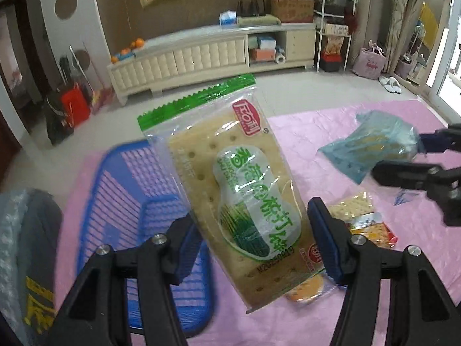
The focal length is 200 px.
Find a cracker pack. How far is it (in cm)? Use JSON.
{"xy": [236, 186], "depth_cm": 9.2}
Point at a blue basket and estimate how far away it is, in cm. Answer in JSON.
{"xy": [138, 205], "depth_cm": 30.7}
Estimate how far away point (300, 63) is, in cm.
155.2
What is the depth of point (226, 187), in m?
0.091
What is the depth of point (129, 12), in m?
1.144
